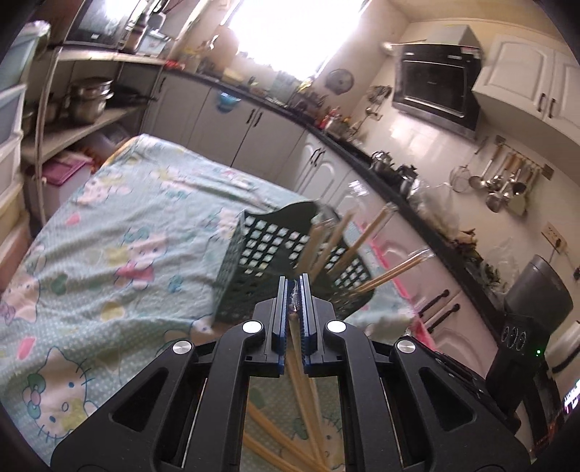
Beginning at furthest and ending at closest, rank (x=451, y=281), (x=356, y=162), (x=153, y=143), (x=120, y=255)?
(x=356, y=162)
(x=451, y=281)
(x=153, y=143)
(x=120, y=255)

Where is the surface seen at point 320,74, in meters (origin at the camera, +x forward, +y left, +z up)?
(1.847, -0.320, 1.593)

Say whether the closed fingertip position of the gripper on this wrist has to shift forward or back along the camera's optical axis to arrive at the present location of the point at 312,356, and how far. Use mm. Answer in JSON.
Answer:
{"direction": "back", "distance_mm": 66}

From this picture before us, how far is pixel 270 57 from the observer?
171.4 centimetres

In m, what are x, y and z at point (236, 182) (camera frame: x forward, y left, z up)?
(0.558, 0.138, 0.127)

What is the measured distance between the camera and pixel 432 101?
1105 millimetres

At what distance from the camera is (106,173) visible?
12.36 inches

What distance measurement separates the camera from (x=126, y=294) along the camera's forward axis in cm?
19.9

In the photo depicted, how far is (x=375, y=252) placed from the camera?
0.680 m

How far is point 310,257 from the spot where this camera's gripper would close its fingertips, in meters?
0.062

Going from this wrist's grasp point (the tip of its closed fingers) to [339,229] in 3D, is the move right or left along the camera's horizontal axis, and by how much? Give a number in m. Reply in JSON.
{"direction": "right", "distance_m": 0.044}

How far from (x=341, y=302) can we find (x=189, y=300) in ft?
0.617

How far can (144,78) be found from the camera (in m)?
1.084

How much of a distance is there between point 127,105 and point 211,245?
1.399 metres

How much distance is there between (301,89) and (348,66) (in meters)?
0.606

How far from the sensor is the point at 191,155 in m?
0.536

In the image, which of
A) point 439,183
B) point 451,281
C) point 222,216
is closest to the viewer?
point 222,216

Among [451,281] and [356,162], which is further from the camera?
[356,162]

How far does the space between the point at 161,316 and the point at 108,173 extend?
0.314 m

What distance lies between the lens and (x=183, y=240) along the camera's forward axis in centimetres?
31.6

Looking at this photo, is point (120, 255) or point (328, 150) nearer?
point (120, 255)

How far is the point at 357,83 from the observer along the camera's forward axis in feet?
6.355

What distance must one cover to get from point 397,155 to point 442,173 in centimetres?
45.6

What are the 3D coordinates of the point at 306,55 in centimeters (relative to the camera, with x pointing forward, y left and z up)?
(176.4, -17.1, 180.1)

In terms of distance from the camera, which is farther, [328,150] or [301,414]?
[328,150]

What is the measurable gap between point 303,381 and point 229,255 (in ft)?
0.584

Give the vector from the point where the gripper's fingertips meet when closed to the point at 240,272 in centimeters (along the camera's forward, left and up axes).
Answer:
(6.5, 4.3, -0.2)
